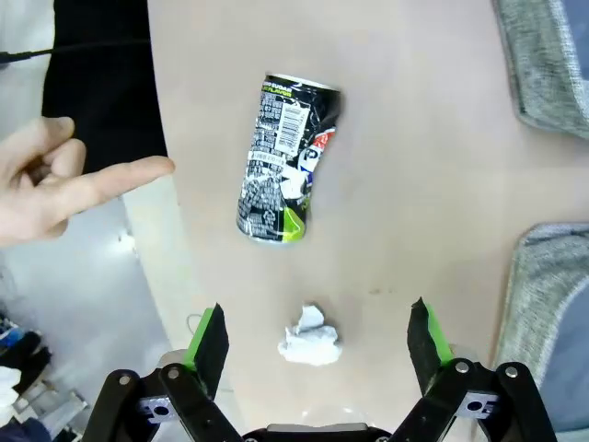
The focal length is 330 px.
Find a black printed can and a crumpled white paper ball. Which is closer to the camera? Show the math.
Black printed can: at (282, 170), depth ~ 21.3 cm
Crumpled white paper ball: at (310, 338), depth ~ 26.1 cm
Depths: 21.3 < 26.1
Closer to the camera: black printed can
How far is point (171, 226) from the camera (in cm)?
141.5
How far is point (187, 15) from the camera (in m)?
0.24
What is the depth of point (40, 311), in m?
2.22
